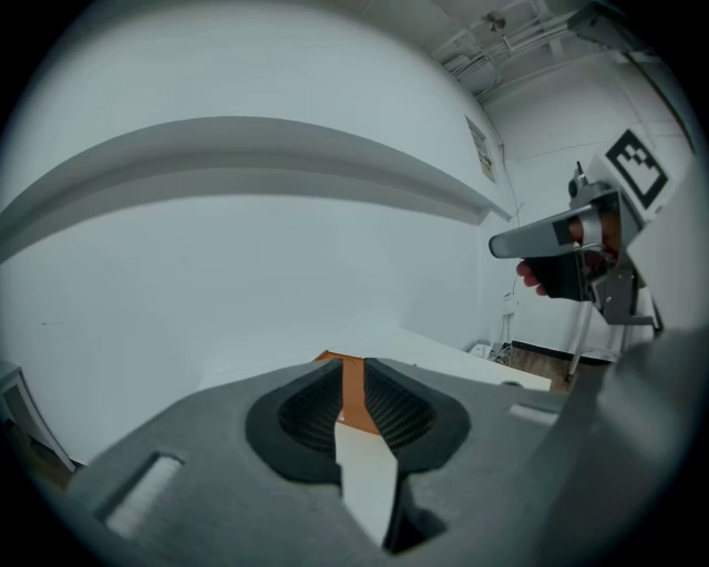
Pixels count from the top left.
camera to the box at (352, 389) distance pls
about 305 mm
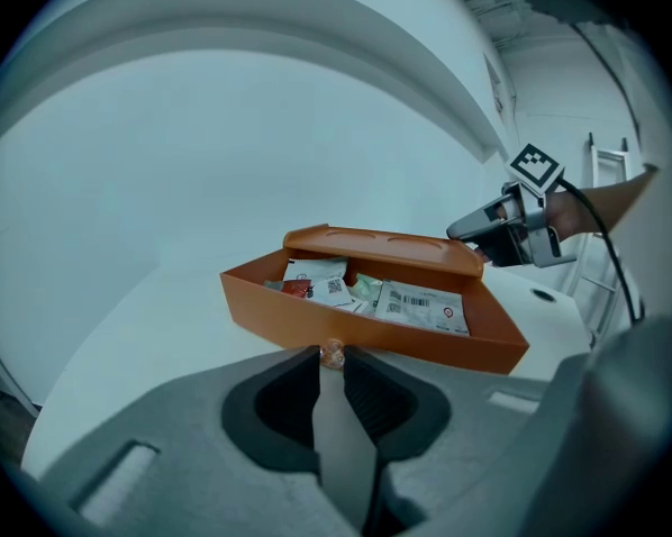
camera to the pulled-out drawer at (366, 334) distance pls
about 108 mm
